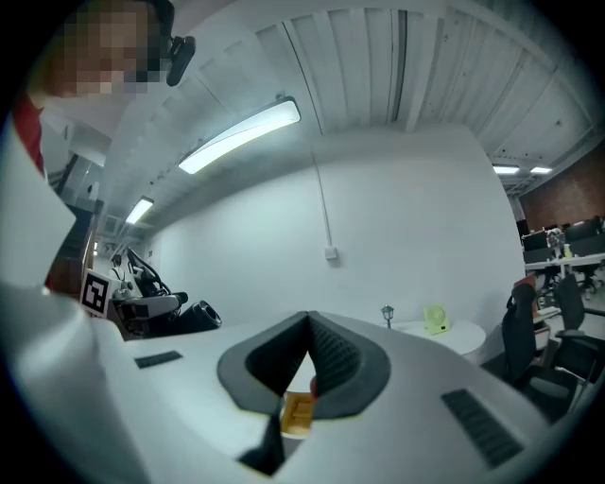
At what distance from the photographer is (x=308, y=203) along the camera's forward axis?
4.156 feet

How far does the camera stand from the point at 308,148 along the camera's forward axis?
1404 mm

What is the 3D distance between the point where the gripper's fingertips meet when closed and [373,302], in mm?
1077

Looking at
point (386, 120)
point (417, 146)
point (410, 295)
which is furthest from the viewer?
point (386, 120)

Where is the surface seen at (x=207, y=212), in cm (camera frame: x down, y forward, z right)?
(-39.4, 170.2, -133.8)

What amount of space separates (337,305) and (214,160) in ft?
5.43

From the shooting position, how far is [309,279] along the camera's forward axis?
113.1cm

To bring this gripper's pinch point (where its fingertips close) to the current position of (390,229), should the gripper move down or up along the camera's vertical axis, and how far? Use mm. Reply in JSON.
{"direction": "up", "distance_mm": 146}

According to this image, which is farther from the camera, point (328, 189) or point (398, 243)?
point (328, 189)

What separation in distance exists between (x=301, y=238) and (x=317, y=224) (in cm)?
18.4

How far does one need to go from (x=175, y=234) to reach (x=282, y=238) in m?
2.08

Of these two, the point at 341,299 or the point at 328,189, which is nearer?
the point at 341,299

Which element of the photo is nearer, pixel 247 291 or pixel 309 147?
pixel 247 291

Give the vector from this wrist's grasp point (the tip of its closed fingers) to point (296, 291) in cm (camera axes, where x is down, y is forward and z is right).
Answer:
(36.6, 103.4, -7.0)

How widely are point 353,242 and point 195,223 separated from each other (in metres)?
2.10

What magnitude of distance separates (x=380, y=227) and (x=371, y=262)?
285mm

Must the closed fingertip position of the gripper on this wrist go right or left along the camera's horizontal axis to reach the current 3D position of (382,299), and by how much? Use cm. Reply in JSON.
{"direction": "right", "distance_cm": 57.8}

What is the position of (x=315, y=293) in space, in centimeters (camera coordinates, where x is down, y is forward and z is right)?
(41.9, 109.5, 7.6)

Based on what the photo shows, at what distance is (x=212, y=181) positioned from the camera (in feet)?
5.96

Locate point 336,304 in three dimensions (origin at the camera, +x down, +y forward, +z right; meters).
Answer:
(0.492, 1.032, 0.234)

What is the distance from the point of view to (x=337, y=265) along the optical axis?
1.09m

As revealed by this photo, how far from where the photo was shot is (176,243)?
1.86 meters

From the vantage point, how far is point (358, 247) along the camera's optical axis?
1.07 m

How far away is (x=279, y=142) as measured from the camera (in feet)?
4.77

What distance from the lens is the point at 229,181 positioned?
167.8cm

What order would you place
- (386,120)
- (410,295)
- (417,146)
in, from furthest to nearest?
(386,120) > (417,146) > (410,295)

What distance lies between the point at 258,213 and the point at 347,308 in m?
1.21
